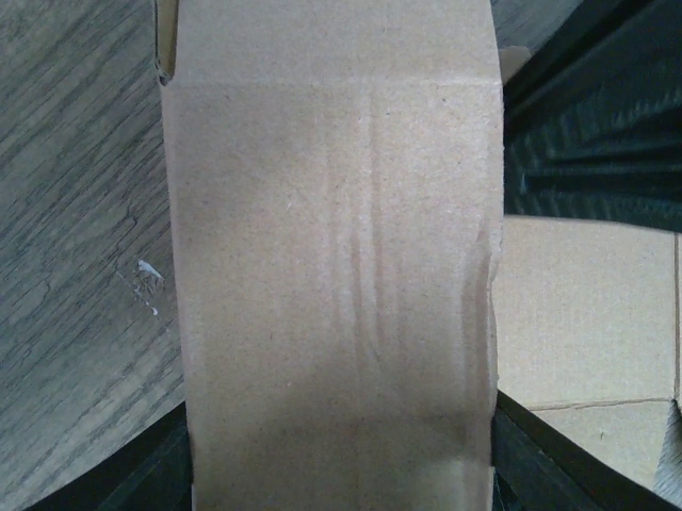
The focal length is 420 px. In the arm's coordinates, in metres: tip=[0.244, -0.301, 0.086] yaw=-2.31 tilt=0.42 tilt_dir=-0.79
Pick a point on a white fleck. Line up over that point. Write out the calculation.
White fleck: at (143, 265)
Spot straight below the gripper: (348, 411)
Error right in the image ≈ -0.082 m
Error up in the image ≈ 0.032 m
Image right, in the arm's axes = (cos(yaw), sin(yaw)) = (cos(-2.31), sin(-2.31)) = (-0.674, -0.739)
Image up, in the arm's axes = (-sin(yaw), cos(yaw)) = (0.739, -0.674)
Move = error right × image right + error up × image up = -0.082 × (-0.674, -0.739) + 0.032 × (0.739, -0.674) = (0.079, 0.039) m
Target = tip + move = (0.244, -0.301) + (0.079, 0.039) = (0.323, -0.262) m
Length of the move = √(0.079² + 0.039²) = 0.088 m
Lined up to begin with (within 0.02 m)? 0.088 ≥ 0.02, so no
